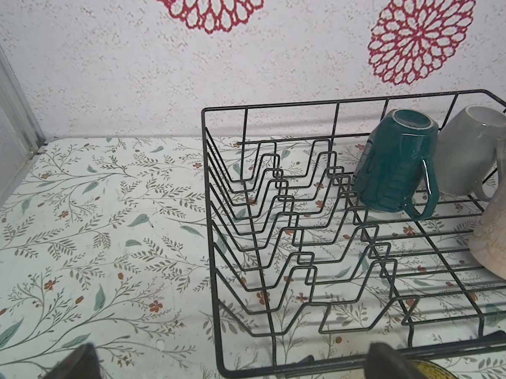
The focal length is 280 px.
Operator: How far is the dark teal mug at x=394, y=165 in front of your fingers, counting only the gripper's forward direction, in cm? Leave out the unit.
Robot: 26.8
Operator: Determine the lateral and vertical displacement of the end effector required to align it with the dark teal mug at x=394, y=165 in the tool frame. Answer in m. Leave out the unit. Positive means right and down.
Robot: 0.190, 0.038
